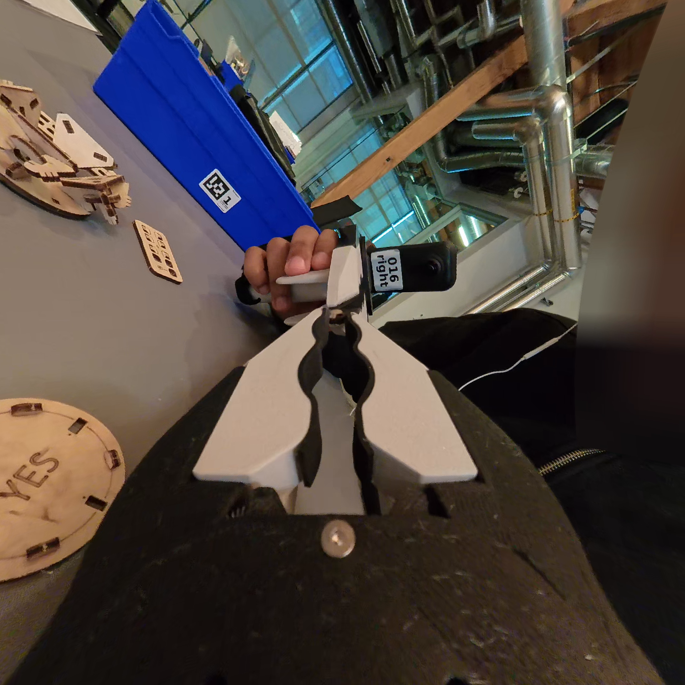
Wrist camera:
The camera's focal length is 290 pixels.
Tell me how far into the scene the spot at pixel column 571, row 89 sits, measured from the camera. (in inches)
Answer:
Roughly 98.7 inches from the viewpoint.
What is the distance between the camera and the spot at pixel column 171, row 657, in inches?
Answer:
The depth is 1.5 inches.
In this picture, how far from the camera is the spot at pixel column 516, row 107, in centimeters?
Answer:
Approximately 221.6 centimeters.
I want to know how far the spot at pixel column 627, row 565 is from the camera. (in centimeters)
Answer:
About 19.2 centimeters from the camera.
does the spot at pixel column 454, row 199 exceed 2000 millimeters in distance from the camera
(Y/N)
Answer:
Y
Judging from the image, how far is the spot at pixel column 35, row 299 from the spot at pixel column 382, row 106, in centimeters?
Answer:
That's roughly 541.5 centimeters.
